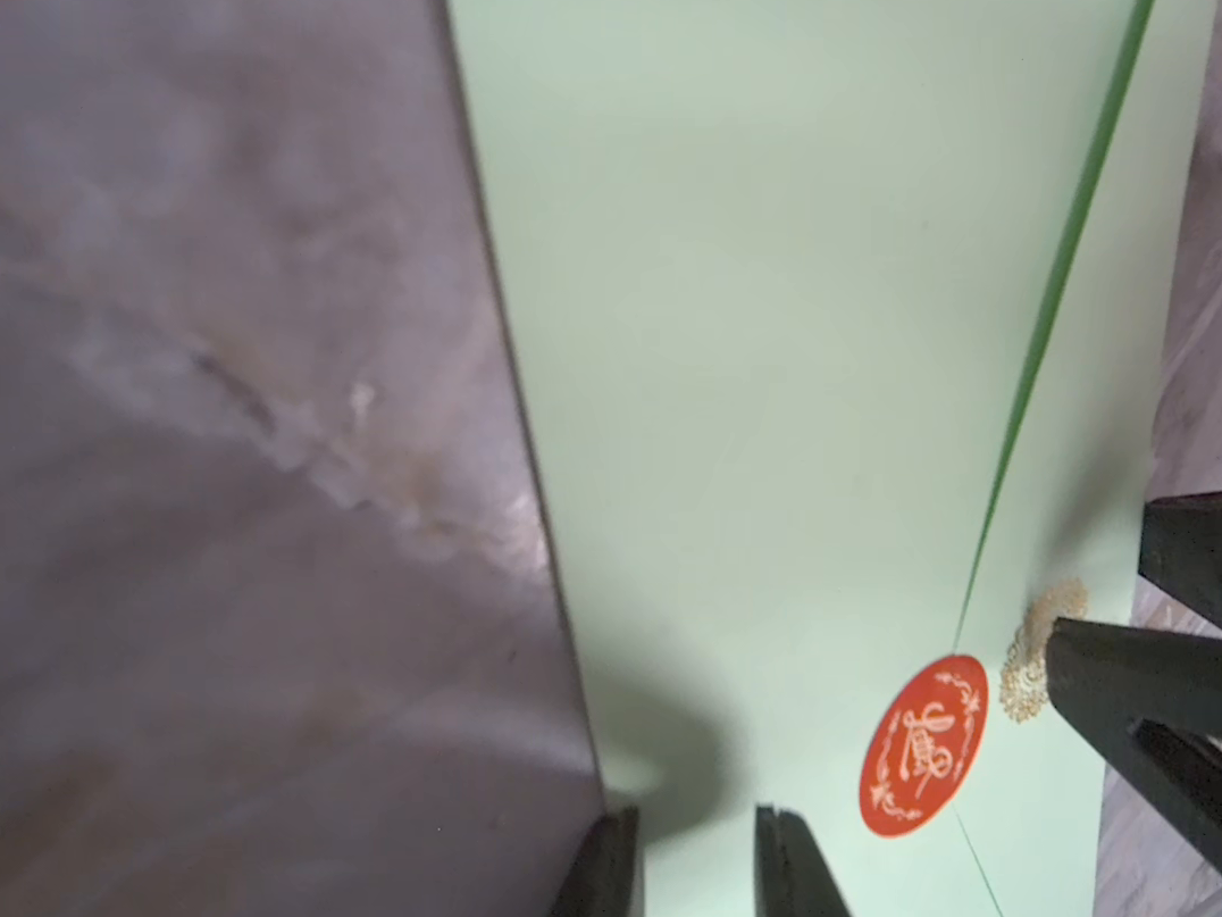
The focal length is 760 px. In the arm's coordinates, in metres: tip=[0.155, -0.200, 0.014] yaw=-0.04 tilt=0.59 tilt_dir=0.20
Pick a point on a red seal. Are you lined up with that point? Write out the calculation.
Red seal: pixel (922, 753)
Going straight down, the gripper lands at: (682, 818)
Error right in the image ≈ 0.044 m
Error up in the image ≈ -0.011 m (measured in the arm's xy plane; from this camera angle, the point appears above the landing spot)
Image right, in the arm's axes = (cos(yaw), sin(yaw)) = (cos(-0.04), sin(-0.04)) = (0.999, -0.040)
Image up, in the arm's axes = (-sin(yaw), cos(yaw)) = (0.040, 0.999)
Move = error right × image right + error up × image up = 0.044 × (0.999, -0.040) + (-0.011) × (0.040, 0.999) = (0.044, -0.013) m
Goal = tip + move = (0.155, -0.200) + (0.044, -0.013) = (0.199, -0.213) m
Length of the move = √(0.044² + (-0.013)²) = 0.046 m
Lined up (within 0.02 m)? 0.046 ≥ 0.02, so no
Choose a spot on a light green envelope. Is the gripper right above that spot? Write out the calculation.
Light green envelope: pixel (809, 91)
Going straight down, the gripper lands at: (682, 818)
Error right in the image ≈ 0.016 m
Error up in the image ≈ 0.083 m
Image right, in the arm's axes = (cos(yaw), sin(yaw)) = (cos(-0.04), sin(-0.04)) = (0.999, -0.040)
Image up, in the arm's axes = (-sin(yaw), cos(yaw)) = (0.040, 0.999)
Move = error right × image right + error up × image up = 0.016 × (0.999, -0.040) + 0.083 × (0.040, 0.999) = (0.019, 0.082) m
Goal = tip + move = (0.155, -0.200) + (0.019, 0.082) = (0.174, -0.118) m
Length of the move = √(0.019² + 0.082²) = 0.084 m
Lined up (within 0.02 m)? 0.084 ≥ 0.02, so no
